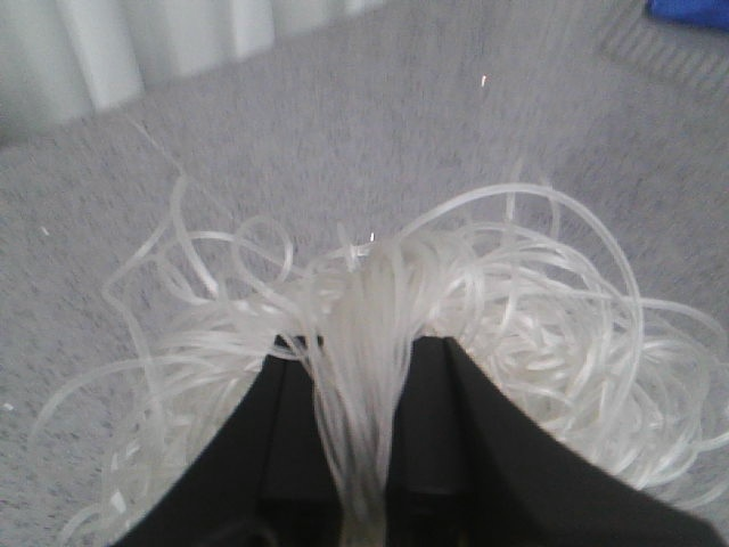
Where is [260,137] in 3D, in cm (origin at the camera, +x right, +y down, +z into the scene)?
(-8.0, -8.4, 42.6)

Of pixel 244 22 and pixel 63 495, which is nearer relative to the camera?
pixel 63 495

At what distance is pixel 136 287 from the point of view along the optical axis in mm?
329

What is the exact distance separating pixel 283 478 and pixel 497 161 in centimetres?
38.4

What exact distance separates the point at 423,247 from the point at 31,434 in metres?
0.21

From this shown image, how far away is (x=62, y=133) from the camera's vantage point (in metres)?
0.41

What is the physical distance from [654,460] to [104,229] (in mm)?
333

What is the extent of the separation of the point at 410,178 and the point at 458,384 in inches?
12.69

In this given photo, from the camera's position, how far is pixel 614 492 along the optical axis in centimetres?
6.7

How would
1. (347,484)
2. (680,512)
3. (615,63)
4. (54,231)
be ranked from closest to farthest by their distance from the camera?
(680,512)
(347,484)
(54,231)
(615,63)

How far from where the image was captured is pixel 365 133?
43.8cm

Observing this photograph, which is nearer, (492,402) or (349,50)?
(492,402)

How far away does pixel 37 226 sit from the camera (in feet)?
1.16

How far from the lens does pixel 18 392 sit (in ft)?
0.92

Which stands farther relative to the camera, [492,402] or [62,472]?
[62,472]

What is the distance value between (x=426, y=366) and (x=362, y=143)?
13.49 inches

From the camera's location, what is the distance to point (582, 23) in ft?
1.92

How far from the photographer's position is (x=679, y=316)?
34.5 centimetres

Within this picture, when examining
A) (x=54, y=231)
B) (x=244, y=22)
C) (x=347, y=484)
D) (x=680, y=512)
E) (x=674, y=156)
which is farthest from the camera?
(x=244, y=22)

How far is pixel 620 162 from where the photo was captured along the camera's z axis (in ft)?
1.43

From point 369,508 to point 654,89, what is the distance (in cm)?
52.8

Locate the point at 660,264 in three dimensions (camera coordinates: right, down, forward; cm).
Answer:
(19.5, 1.1, 37.2)

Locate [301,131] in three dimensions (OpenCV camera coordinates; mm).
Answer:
(-50, -91, 435)
